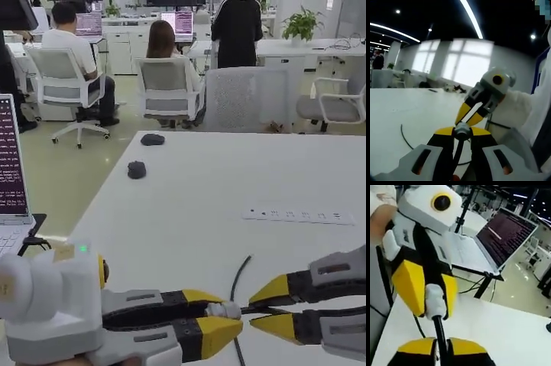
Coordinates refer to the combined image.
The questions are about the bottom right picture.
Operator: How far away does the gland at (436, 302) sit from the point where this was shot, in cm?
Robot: 12.8
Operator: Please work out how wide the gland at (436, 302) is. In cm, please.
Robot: 1.7
